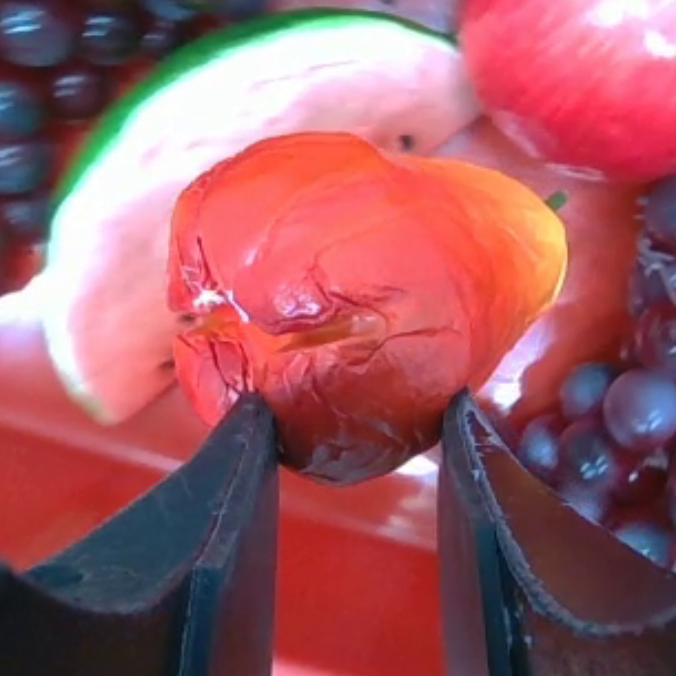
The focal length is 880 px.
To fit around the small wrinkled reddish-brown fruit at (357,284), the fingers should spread 6cm.
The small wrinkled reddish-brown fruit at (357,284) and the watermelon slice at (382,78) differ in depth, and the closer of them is the small wrinkled reddish-brown fruit.
